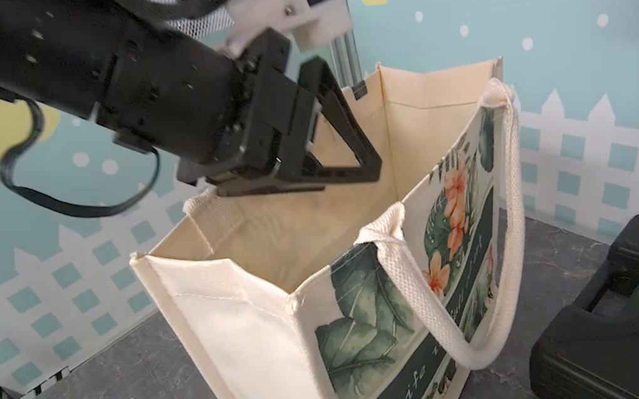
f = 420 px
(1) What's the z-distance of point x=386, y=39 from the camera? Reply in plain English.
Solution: About 74.7 cm.
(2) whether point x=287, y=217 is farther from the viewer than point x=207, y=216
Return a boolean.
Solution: true
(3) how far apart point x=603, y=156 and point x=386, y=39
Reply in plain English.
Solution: Roughly 38.8 cm in a straight line.
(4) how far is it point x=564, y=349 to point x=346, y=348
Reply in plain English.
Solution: I'd say 22.8 cm.
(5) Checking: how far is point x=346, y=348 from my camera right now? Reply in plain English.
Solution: About 22.9 cm.
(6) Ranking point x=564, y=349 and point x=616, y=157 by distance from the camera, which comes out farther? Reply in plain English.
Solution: It's point x=616, y=157.
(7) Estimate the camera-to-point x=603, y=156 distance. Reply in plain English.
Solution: 52.0 cm, roughly.
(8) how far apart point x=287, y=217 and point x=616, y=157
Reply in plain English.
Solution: It's about 43.0 cm.
